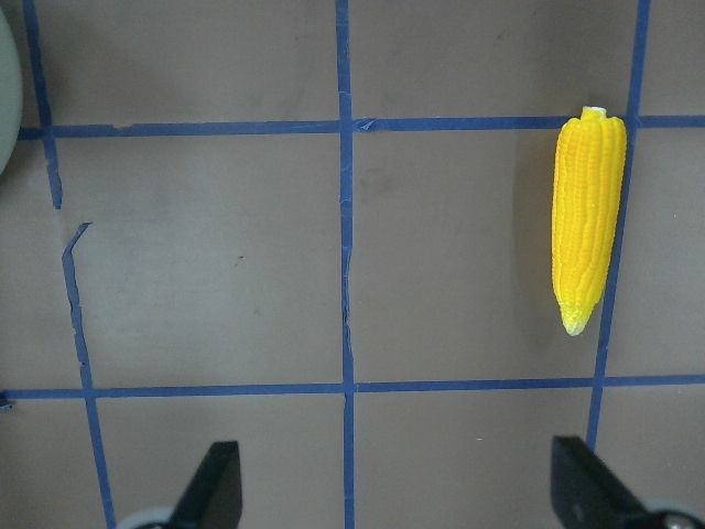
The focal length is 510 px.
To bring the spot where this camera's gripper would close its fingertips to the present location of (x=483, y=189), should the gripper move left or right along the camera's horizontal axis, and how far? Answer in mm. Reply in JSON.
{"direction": "right", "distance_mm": 95}

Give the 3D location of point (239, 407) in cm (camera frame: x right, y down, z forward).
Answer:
(-11.5, 14.0, 48.8)

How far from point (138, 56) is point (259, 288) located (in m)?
0.21

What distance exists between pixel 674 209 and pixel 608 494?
1.340 ft

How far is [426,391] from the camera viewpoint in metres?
0.49

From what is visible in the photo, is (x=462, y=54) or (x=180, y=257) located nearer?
(x=462, y=54)

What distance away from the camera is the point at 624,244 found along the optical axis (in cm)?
45.1

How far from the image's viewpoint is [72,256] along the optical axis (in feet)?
1.46

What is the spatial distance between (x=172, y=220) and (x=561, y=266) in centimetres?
33.1

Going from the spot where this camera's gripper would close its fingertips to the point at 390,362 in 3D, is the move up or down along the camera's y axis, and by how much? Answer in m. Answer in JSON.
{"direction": "down", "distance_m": 0.035}

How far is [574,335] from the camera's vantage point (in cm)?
44.6

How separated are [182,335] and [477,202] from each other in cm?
29.1

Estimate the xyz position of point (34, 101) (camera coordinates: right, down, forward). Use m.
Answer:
(-0.262, -0.129, 0.409)

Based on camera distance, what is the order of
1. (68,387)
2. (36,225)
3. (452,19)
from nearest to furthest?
(452,19)
(36,225)
(68,387)

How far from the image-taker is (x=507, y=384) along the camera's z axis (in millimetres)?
486

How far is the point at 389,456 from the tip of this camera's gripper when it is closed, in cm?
37.1

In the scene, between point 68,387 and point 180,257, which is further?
point 68,387

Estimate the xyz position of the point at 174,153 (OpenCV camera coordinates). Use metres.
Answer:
(-0.153, -0.089, 0.423)

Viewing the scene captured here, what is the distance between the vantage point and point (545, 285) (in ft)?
1.51

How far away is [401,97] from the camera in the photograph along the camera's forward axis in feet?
1.36

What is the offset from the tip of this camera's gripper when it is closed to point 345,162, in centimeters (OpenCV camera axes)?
(-2.2, -14.3, 26.8)

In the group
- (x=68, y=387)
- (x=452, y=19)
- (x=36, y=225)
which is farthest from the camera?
(x=68, y=387)

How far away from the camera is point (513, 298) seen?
46.3 centimetres

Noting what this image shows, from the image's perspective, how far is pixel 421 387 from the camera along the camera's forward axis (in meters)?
0.48

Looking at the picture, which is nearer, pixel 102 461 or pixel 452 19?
pixel 452 19

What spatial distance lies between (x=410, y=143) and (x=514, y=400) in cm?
26.4

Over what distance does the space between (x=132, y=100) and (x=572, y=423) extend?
495mm
